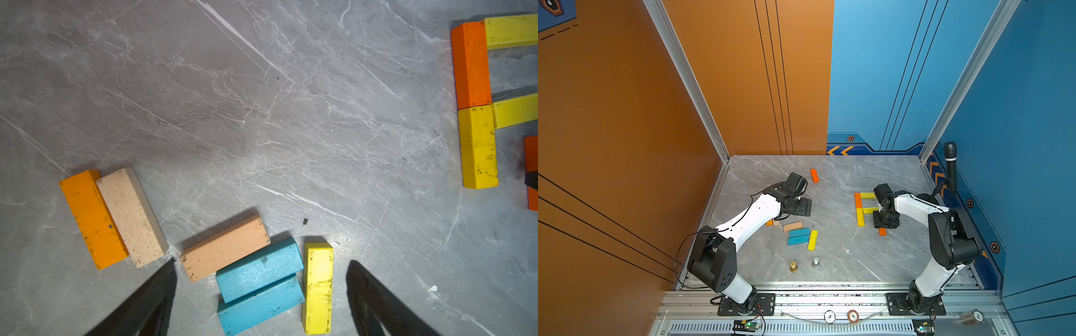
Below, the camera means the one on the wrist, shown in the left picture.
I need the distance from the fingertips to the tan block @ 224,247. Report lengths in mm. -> ~107 mm.
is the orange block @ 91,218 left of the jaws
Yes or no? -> Yes.
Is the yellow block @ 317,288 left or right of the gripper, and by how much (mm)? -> 59 mm right.
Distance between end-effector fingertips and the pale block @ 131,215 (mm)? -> ~153 mm.
